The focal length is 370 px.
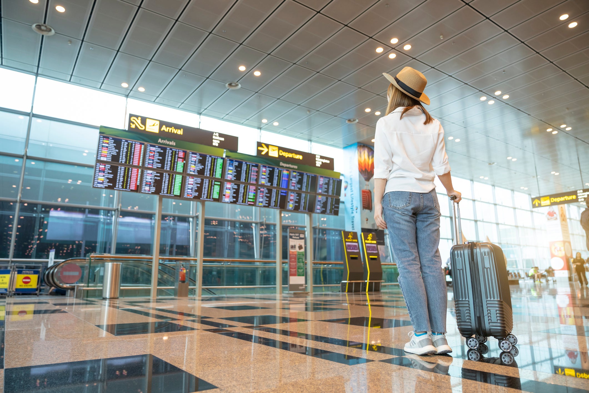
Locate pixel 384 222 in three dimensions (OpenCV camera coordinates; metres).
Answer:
(0.52, 0.15, 2.17)

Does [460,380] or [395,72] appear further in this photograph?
[395,72]

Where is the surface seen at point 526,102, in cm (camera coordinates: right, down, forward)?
(743, -301, 1195)

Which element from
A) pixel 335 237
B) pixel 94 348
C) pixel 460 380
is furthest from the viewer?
pixel 335 237

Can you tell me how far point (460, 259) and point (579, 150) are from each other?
18.9m

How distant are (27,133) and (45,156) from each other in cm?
76

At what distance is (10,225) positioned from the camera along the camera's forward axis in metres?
10.5

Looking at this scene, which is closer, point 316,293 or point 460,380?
point 460,380

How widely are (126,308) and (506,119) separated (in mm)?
13441

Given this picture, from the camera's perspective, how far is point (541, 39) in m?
8.72

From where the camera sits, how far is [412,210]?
2068mm

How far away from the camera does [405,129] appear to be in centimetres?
221

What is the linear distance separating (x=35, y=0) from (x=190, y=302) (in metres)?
6.78

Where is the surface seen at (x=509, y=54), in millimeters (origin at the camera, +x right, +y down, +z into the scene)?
(5383, -3541, 9320)

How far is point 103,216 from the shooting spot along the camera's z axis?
1196cm

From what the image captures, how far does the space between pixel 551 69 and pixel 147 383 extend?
477 inches

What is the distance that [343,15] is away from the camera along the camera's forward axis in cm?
801

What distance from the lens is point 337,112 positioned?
12961 mm

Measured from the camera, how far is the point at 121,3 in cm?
756

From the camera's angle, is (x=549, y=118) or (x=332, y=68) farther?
(x=549, y=118)

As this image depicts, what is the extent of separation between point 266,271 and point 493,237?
1760cm

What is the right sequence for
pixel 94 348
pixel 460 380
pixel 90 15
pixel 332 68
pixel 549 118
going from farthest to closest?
pixel 549 118, pixel 332 68, pixel 90 15, pixel 94 348, pixel 460 380

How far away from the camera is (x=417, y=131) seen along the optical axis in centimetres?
221
